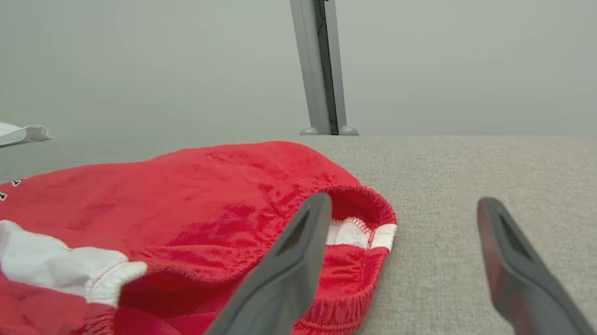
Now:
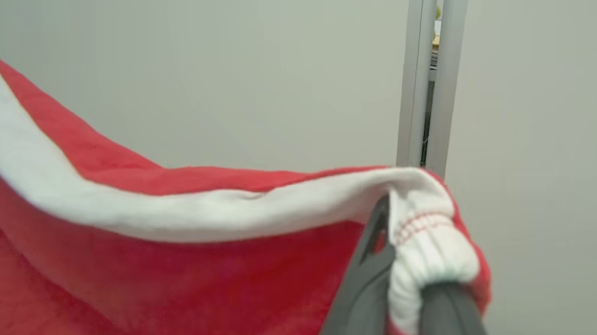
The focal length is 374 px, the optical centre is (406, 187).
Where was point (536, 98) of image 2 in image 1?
out of view
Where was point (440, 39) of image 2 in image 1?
out of view
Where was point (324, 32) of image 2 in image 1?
out of view
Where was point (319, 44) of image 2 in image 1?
out of view
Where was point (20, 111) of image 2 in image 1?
out of view
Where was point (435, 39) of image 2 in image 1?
out of view
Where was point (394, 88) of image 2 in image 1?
out of view
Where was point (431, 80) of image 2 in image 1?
out of view
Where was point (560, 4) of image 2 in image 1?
out of view
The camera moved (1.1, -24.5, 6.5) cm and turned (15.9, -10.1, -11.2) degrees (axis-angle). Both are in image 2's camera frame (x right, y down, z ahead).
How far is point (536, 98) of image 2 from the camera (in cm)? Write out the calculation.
In image 1: out of view, so can't triangulate
Depth by eye: about 50.5 cm
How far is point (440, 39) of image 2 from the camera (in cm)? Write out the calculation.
In image 1: out of view, so can't triangulate
Depth by eye: about 51.8 cm
